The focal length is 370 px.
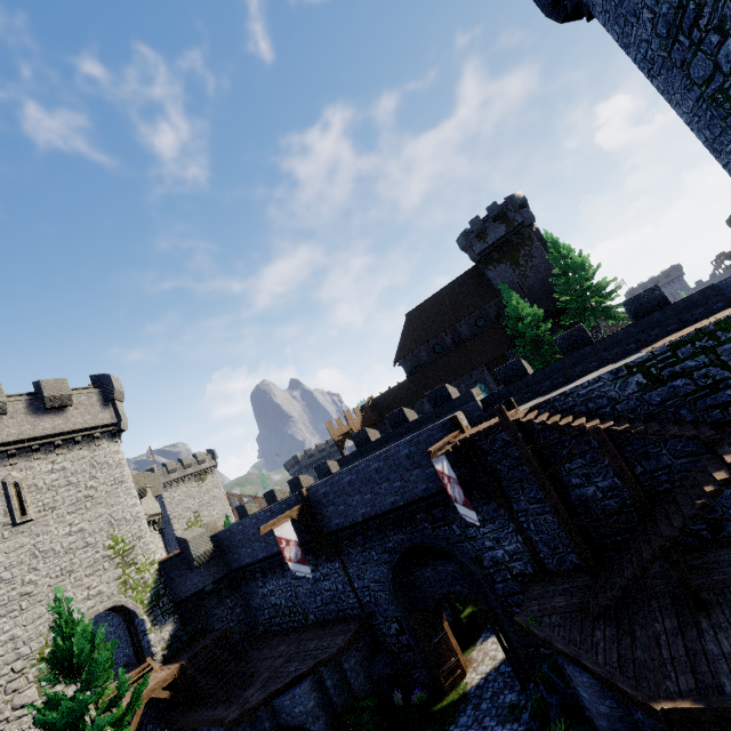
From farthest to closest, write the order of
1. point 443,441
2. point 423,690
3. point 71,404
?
point 71,404, point 423,690, point 443,441

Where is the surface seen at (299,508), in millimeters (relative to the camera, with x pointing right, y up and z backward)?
(-3484, -7605, -19391)

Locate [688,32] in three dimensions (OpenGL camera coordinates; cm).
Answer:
(640, 661, -725)

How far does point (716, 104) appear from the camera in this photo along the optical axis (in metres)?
7.77

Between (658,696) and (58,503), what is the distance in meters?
26.6

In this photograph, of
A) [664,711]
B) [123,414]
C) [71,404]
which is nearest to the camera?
[664,711]

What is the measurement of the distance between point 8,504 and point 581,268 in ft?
139

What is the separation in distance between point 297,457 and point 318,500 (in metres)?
54.8

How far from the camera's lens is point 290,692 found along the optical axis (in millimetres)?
15711

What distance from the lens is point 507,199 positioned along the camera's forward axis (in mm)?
39125

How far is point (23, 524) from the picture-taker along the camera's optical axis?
19.0 meters

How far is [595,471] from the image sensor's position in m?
13.1

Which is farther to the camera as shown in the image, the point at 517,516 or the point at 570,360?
the point at 570,360

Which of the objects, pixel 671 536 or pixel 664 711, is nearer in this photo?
pixel 664 711

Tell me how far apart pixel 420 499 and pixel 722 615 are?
974cm

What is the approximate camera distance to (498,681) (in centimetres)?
1593

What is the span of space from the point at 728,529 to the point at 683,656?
524cm

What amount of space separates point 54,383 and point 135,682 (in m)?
17.3

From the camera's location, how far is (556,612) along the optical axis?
38.7 feet

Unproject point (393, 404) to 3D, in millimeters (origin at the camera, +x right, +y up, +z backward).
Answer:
(3498, -4926, -45688)

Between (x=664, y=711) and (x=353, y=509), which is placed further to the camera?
(x=353, y=509)

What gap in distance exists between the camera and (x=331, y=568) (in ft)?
65.8

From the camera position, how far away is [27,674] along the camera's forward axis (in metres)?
16.6
